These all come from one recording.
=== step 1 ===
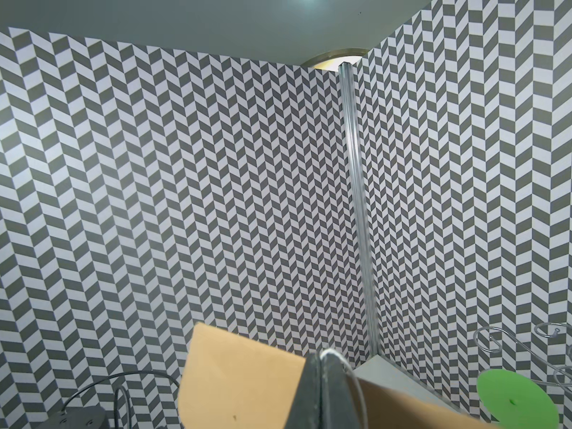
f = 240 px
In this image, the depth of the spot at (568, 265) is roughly 39.0cm.
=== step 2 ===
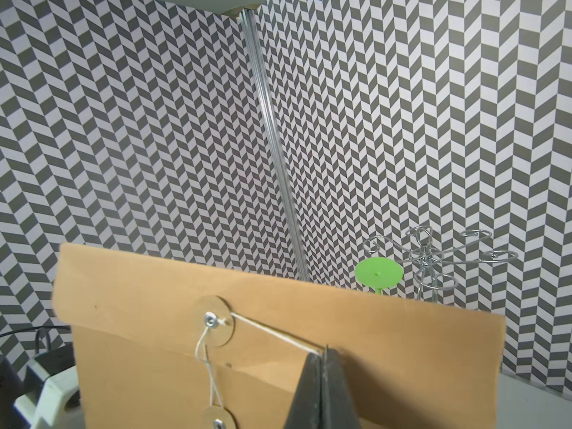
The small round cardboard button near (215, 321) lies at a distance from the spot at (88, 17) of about 75.0cm.
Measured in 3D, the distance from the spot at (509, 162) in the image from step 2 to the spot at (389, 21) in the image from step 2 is 36.1cm.
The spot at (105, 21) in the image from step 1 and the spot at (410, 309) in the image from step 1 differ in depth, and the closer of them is the spot at (105, 21) in the image from step 1.
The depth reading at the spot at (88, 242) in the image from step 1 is 51.9cm.
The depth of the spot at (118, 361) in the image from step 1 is 54.9cm.
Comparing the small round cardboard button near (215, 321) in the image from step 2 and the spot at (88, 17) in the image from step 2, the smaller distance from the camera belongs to the small round cardboard button near (215, 321) in the image from step 2.
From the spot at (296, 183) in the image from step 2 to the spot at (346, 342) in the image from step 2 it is 80.0cm.
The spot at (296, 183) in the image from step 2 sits 87.8cm from the camera.
